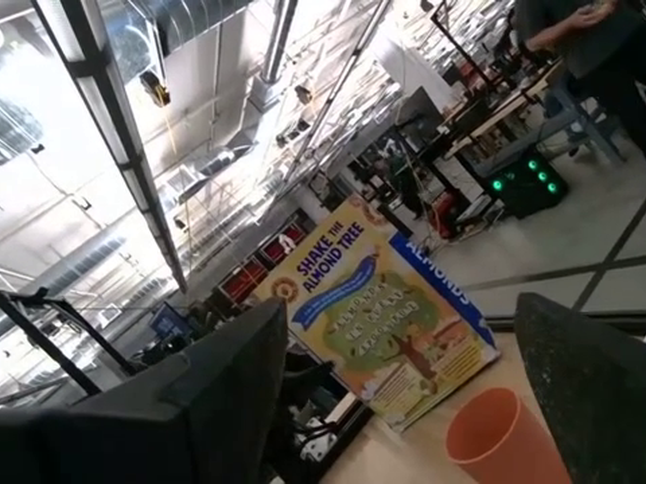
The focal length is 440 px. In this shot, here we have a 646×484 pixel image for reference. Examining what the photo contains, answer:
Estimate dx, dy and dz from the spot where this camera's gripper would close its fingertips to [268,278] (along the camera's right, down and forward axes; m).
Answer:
(-0.092, 0.031, 0.496)

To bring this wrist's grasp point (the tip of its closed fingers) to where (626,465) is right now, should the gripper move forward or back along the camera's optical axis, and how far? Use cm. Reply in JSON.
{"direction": "back", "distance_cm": 4.2}

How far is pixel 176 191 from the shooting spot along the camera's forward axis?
179.69 inches

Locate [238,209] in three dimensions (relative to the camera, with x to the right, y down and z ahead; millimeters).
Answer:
(-886, -354, 4774)

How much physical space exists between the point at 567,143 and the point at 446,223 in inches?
54.21

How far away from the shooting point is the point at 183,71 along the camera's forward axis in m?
3.38

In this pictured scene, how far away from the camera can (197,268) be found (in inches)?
185.64

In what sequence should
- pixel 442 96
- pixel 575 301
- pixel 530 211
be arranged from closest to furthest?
pixel 575 301
pixel 530 211
pixel 442 96

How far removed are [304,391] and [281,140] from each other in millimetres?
4373

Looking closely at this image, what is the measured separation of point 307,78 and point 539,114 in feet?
7.86

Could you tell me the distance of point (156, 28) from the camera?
2500 mm

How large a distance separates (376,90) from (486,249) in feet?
7.00

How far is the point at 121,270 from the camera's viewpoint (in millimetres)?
4562

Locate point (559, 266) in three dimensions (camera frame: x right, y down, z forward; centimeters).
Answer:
(141.9, 14.9, 251.0)

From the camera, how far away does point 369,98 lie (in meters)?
4.70

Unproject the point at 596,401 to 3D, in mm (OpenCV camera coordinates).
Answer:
(48, 28, 72)

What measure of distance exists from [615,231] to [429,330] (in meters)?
2.32

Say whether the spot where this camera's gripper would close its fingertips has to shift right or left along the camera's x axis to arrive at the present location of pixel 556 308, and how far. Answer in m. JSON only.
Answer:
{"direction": "right", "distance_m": 0.029}

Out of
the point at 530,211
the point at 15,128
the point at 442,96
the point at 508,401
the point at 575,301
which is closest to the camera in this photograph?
the point at 508,401

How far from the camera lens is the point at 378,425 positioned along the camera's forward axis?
72.9cm

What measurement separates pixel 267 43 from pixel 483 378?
13.222ft

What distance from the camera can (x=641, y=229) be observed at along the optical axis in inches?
84.48

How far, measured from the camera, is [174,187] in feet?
14.97

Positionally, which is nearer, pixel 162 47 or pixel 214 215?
pixel 162 47

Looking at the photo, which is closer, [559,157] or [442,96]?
[559,157]

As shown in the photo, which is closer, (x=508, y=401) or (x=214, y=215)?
(x=508, y=401)

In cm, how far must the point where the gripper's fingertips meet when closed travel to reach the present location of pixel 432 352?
49.9
